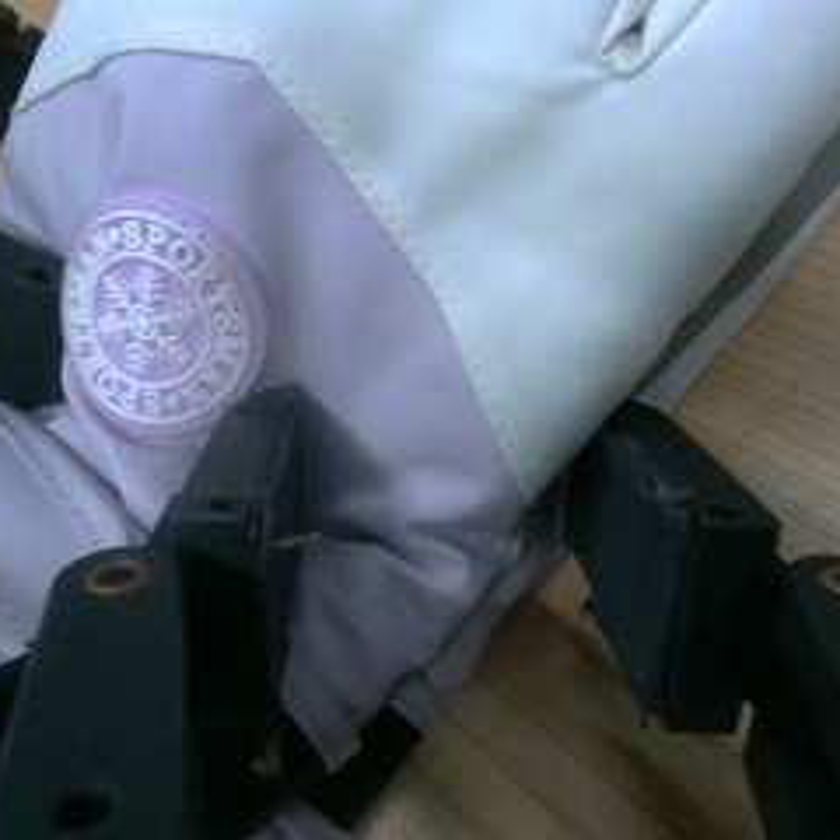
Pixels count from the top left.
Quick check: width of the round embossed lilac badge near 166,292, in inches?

1.0 in

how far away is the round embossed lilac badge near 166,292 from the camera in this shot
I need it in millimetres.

90 mm

